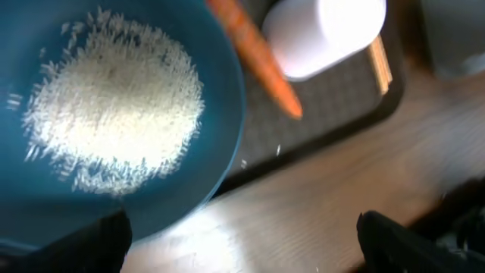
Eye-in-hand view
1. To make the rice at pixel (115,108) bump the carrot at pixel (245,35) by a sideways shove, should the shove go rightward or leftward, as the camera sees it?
Rightward.
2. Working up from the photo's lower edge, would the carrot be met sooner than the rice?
No.
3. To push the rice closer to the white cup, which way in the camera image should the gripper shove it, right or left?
Right.
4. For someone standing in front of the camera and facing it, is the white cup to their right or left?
Left.
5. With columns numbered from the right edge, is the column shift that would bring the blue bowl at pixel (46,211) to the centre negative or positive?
Negative.
